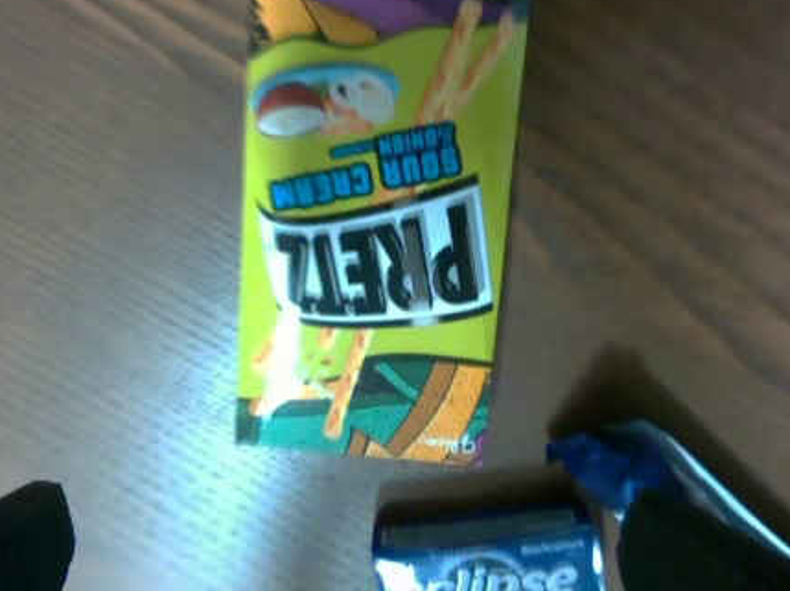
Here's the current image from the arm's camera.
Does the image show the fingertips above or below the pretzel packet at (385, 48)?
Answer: below
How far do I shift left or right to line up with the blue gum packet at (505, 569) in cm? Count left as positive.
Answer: -5.7
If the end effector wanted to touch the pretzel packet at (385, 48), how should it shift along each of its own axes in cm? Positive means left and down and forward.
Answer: -1.3, -6.4, 9.9
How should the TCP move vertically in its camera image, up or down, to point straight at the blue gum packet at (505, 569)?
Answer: down
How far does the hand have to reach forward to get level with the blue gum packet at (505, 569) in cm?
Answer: 7.1
